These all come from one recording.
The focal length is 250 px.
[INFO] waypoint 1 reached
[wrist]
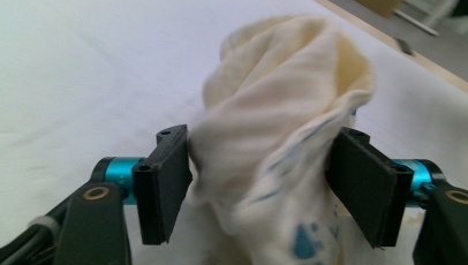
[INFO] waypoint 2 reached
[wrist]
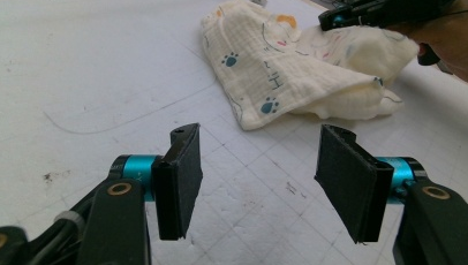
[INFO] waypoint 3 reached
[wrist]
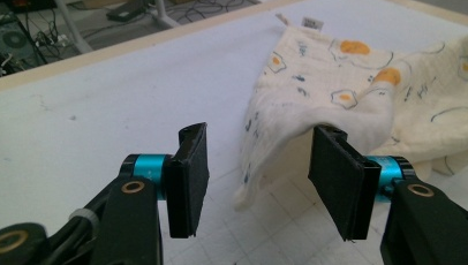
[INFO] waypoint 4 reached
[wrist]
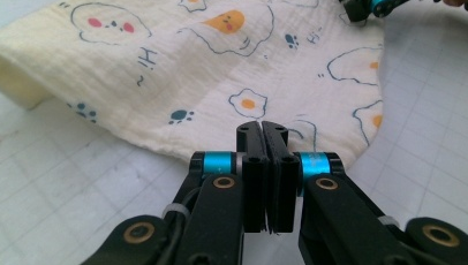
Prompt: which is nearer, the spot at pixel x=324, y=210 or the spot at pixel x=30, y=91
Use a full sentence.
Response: In the depth comparison of the spot at pixel x=324, y=210 and the spot at pixel x=30, y=91, the closer one is the spot at pixel x=324, y=210.

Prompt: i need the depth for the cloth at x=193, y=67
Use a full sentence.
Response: The distance between the lens and the cloth at x=193, y=67 is 7 in.

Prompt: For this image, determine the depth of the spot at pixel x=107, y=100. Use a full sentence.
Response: The estimated depth of the spot at pixel x=107, y=100 from the camera is 6 in.

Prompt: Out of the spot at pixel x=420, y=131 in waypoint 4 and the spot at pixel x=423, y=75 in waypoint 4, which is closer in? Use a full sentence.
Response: Of the spot at pixel x=420, y=131 in waypoint 4 and the spot at pixel x=423, y=75 in waypoint 4, the lower depth value goes to the spot at pixel x=420, y=131 in waypoint 4.

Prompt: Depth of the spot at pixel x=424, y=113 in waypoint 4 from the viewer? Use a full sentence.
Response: The range from the camera to the spot at pixel x=424, y=113 in waypoint 4 is 7 in.

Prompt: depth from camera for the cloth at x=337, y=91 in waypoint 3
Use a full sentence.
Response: As far as I can tell, the cloth at x=337, y=91 in waypoint 3 is 9 in from the camera.

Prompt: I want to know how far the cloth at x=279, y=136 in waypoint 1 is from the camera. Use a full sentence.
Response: As far as I can tell, the cloth at x=279, y=136 in waypoint 1 is 3 in from the camera.

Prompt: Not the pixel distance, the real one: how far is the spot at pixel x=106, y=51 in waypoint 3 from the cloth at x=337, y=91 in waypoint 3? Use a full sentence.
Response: The 3D distance between the spot at pixel x=106, y=51 in waypoint 3 and the cloth at x=337, y=91 in waypoint 3 comes to 12 in.

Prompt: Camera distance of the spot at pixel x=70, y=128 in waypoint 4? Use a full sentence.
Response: Relative to the camera, the spot at pixel x=70, y=128 in waypoint 4 sits at a depth of 6 in.

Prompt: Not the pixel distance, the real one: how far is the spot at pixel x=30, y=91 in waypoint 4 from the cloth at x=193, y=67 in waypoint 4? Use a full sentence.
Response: The actual distance between the spot at pixel x=30, y=91 in waypoint 4 and the cloth at x=193, y=67 in waypoint 4 is close to 4 in.

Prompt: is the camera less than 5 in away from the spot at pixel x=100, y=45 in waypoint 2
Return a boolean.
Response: false

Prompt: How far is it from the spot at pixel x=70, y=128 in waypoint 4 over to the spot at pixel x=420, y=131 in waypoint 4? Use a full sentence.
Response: A string stretched from the spot at pixel x=70, y=128 in waypoint 4 to the spot at pixel x=420, y=131 in waypoint 4 would measure 9 in.

